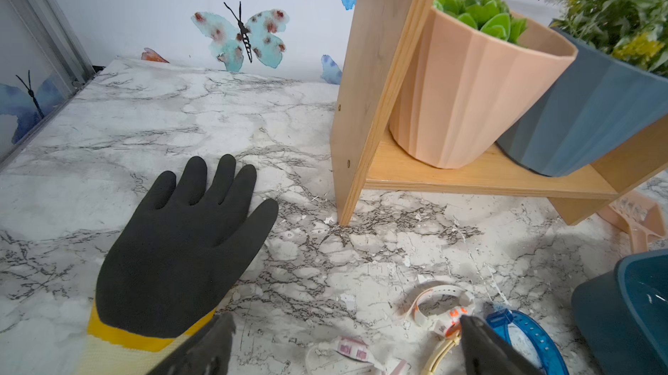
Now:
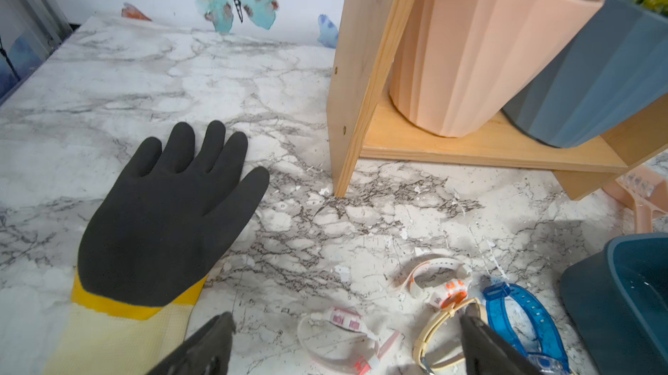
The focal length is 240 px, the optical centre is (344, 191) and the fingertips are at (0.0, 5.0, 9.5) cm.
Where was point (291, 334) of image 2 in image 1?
[299, 364]
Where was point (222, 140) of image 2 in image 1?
[233, 172]
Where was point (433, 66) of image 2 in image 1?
[429, 110]
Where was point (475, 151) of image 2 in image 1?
[472, 181]
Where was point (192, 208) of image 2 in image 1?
[205, 239]
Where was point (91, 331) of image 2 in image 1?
[105, 363]
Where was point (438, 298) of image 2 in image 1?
[442, 326]
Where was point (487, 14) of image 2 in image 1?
[475, 68]
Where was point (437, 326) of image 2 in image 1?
[443, 355]
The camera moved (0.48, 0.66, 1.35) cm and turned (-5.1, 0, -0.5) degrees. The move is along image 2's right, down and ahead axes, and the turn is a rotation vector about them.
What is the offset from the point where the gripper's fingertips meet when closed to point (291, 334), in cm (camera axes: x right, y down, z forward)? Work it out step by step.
In image 1: (299, 364)
Lens distortion: small
Without the rotation = (299, 364) rotated by (5.1, 0, 0.5) degrees = (300, 333)
Disparity in x = 300 - 291 = 9 px, too small to triangulate
Depth: about 19.8 cm
Right of the camera: about -4.4 cm
Down from the camera: about 11.1 cm
From the fingertips = (right, down, depth) - fingertips = (-4.4, 11.1, 19.8) - (0.0, 5.0, 9.5) = (-4.4, 6.1, 10.3) cm
Between the fingers? no
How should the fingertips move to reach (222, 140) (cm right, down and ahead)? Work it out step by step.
In image 1: (233, 172)
Lens distortion: small
Without the rotation = (233, 172) rotated by (5.1, 0, 0.5) degrees = (232, 149)
Disparity in x = 232 - 222 = 10 px
Pixels from centre = 232 - 344 = -112 px
Depth = (focal length * move right - pixels from centre * move ahead) / disparity = (240 * 0.48 - (-112) * 1.35) / 10 = (115.2 - (-151.2)) / 10 = 266.4 / 10 = 26.6 cm
Right of the camera: about -13.6 cm
Down from the camera: about -5.3 cm
From the fingertips = (right, down, depth) - fingertips = (-13.6, -5.3, 26.6) - (0.0, 5.0, 9.5) = (-13.6, -10.3, 17.1) cm
Between the fingers? no
